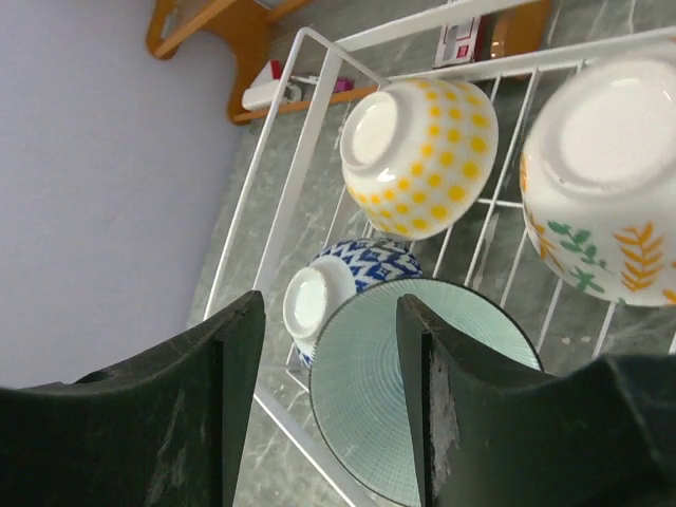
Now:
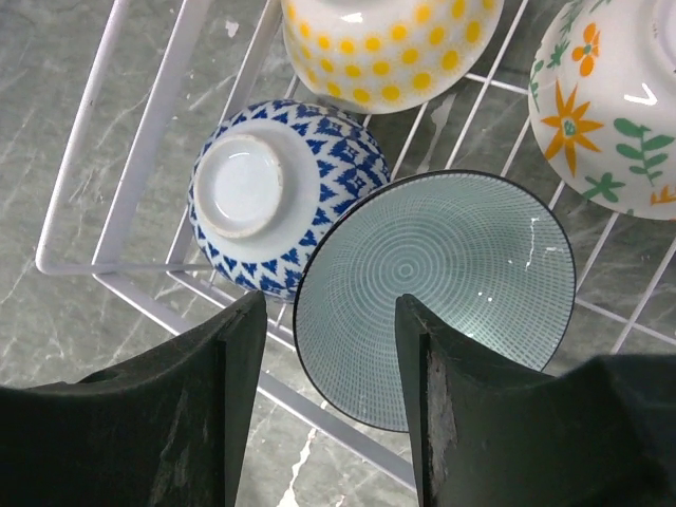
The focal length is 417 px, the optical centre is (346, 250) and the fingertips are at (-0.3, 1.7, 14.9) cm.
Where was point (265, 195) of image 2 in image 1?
[318, 308]
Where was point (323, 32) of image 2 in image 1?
[359, 192]
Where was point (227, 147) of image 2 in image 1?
[301, 277]
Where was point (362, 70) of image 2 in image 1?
[390, 212]
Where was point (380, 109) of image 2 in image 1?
[418, 236]
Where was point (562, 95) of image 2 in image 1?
[526, 208]
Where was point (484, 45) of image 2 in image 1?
[485, 178]
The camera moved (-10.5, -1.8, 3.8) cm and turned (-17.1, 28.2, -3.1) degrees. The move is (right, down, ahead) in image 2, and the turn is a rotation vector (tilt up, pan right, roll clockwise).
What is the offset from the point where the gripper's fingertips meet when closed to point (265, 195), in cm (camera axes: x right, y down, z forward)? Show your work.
Match in image 1: (318, 308)
Lens distortion: small
Corrected for the turn = (318, 308) rotated by (17.1, -28.2, 3.1) degrees = (83, 171)
Parallax in x = 83 - 265 = -182 px
Pixels from centre = 83 - 346 = -263 px
Depth = (focal length * move right - pixels from centre * move ahead) / parallax = (417 * (-10.5) - (-263) * 3.8) / (-182) = (-4378.5 - (-999.4)) / (-182) = -3379.1 / (-182) = 18.6 cm
Right of the camera = (x - centre x) * depth / focal length = (265 - 346) * 18.6 / 417 = -3.6 cm
Down from the camera = (y - centre y) * depth / focal length = (195 - 250) * 18.6 / 417 = -2.5 cm
Offset = (right, down, depth) - fingertips = (-3.6, -2.5, 18.6) - (-0.3, 1.7, 14.9) = (-3.3, -4.2, 3.7) cm
Between the fingers? no
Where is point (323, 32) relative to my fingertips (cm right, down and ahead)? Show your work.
Match in image 1: (359, 192)
Lens distortion: small
Corrected for the turn = (359, 192) rotated by (17.1, -28.2, 3.1) degrees = (135, 31)
Parallax in x = 135 - 323 = -188 px
Pixels from centre = 135 - 346 = -211 px
Depth = (focal length * move right - pixels from centre * move ahead) / parallax = (417 * (-10.5) - (-211) * 3.8) / (-188) = (-4378.5 - (-801.8)) / (-188) = -3576.7 / (-188) = 19.0 cm
Right of the camera = (x - centre x) * depth / focal length = (323 - 346) * 19.0 / 417 = -1.0 cm
Down from the camera = (y - centre y) * depth / focal length = (32 - 250) * 19.0 / 417 = -9.9 cm
Offset = (right, down, depth) - fingertips = (-1.0, -9.9, 19.0) - (-0.3, 1.7, 14.9) = (-0.7, -11.6, 4.1) cm
Between the fingers? no
